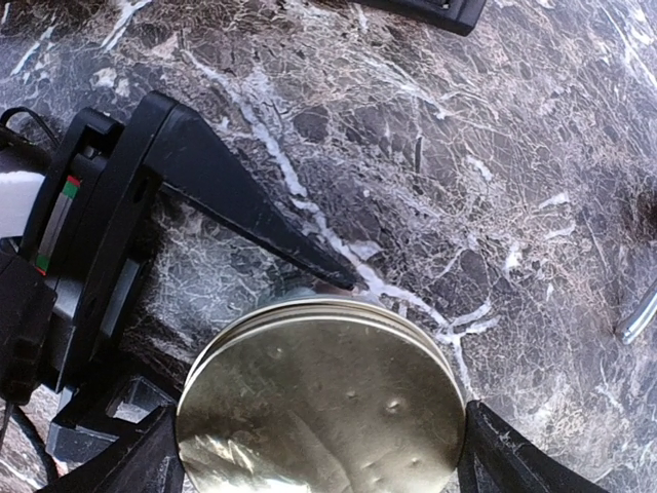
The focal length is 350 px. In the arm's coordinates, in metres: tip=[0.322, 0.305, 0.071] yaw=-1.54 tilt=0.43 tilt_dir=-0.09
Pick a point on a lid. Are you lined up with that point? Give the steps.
Lid: pixel (323, 390)
Spot straight below the gripper: (319, 426)
Error right in the image ~ 0.001 m
Error up in the image ~ 0.017 m
Image right, in the arm's axes = (cos(yaw), sin(yaw)) = (cos(-1.54), sin(-1.54)) = (0.031, -1.000)
Image up, in the arm's axes = (-sin(yaw), cos(yaw)) = (1.000, 0.031)
Move = error right * image right + error up * image up = 0.001 * (0.031, -1.000) + 0.017 * (1.000, 0.031) = (0.017, 0.000) m
Goal = tip + move = (0.322, 0.305) + (0.017, 0.000) = (0.339, 0.305) m
Distance to move = sqrt(0.017**2 + 0.000**2) = 0.017 m
Lined up (within 0.02 m)? 0.017 < 0.02, so yes
